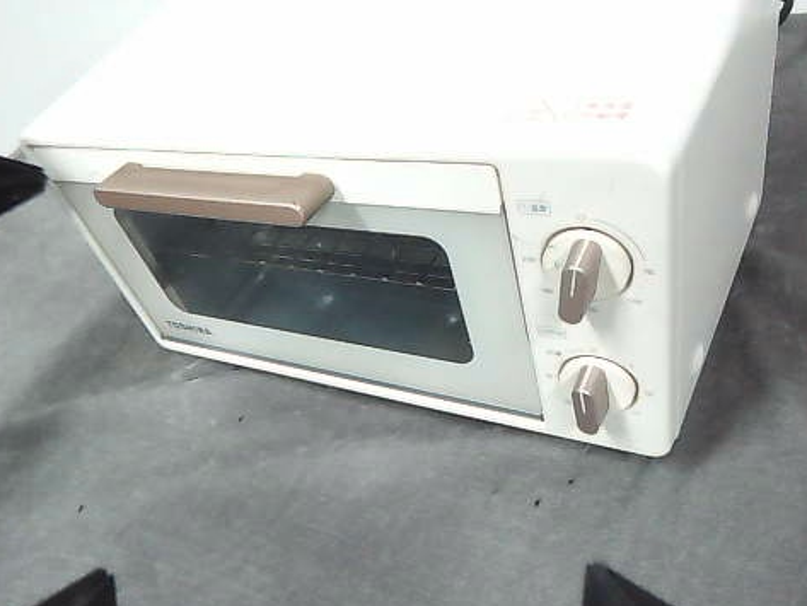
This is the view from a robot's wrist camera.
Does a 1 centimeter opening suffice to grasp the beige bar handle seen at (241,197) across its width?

no

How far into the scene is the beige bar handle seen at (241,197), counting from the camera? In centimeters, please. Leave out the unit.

35.4

